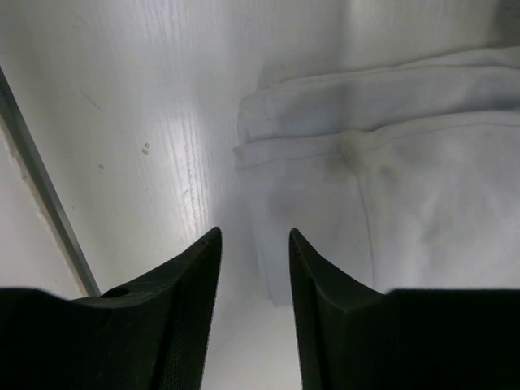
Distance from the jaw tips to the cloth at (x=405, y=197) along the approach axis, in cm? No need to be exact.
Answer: 4 cm
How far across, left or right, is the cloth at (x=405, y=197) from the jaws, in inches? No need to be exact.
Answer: Right 3 in
